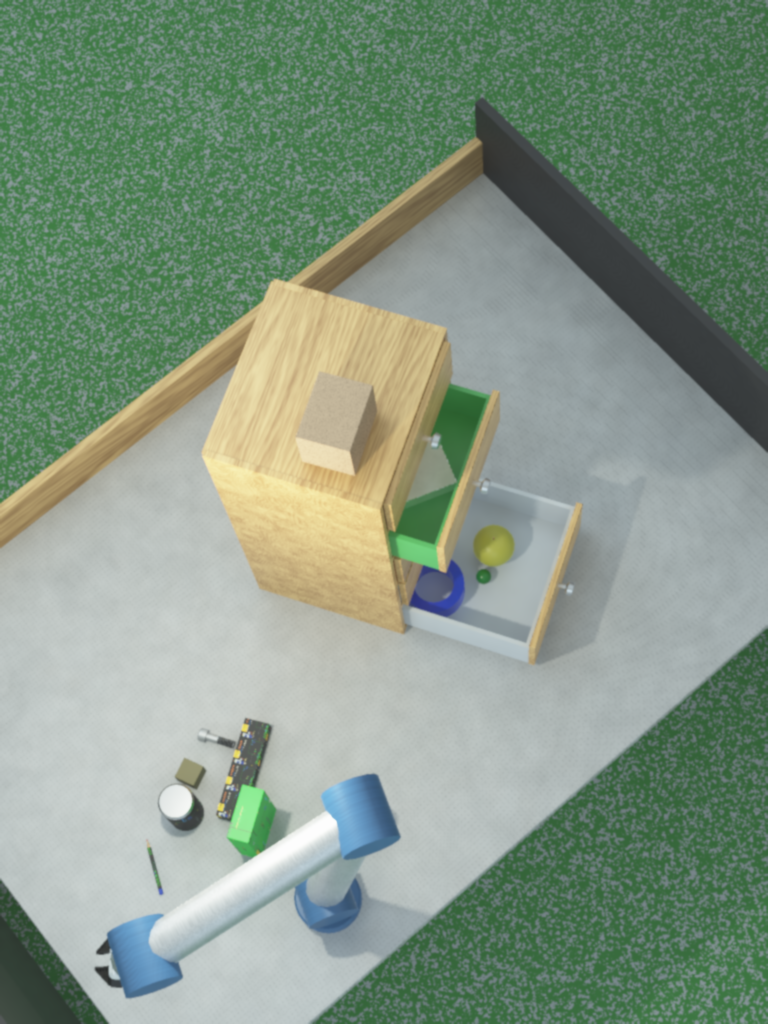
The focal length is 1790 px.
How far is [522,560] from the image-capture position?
3.431 metres

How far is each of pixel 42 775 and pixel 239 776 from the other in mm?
381

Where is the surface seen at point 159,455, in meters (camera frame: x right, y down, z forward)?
(-0.449, -0.113, 3.572)

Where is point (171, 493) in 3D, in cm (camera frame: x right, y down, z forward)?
(-42.1, -3.7, 354.2)

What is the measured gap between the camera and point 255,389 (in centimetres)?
284.9

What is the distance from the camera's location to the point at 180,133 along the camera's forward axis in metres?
4.608

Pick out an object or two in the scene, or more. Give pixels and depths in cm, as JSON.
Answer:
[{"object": "cube", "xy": [190, 773], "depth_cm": 330.4}, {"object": "box", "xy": [251, 821], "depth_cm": 312.5}]

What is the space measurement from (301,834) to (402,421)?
658mm

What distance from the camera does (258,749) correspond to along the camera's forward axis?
3.315 meters

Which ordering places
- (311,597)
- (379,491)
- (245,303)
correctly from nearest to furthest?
1. (379,491)
2. (311,597)
3. (245,303)

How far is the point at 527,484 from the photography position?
349.9 centimetres

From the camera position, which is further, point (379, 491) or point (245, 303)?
point (245, 303)

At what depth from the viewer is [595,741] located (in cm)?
331.5

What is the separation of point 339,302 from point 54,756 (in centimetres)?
108.4

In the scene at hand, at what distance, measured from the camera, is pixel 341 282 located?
3675 mm

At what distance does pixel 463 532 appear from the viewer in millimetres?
3459

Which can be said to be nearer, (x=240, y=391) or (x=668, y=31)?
(x=240, y=391)

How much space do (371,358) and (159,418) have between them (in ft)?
2.753
